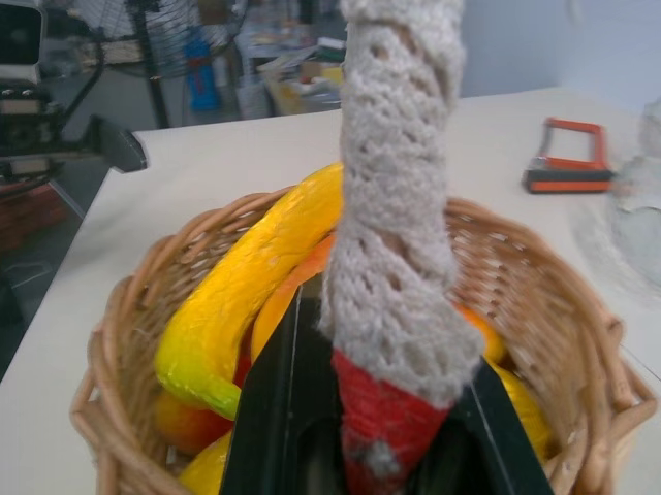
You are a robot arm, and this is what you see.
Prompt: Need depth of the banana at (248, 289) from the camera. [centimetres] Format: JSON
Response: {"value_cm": 16.5}

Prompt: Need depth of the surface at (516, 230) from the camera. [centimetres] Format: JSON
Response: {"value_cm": 21.4}

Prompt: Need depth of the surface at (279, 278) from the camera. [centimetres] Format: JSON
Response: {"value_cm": 17.2}

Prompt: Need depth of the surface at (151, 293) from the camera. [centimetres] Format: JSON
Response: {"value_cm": 17.7}

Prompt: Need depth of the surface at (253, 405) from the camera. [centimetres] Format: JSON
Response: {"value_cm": 6.1}

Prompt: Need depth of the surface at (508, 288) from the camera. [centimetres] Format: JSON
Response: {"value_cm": 21.6}

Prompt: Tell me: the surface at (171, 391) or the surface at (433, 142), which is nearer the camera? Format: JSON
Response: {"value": "surface at (433, 142)"}

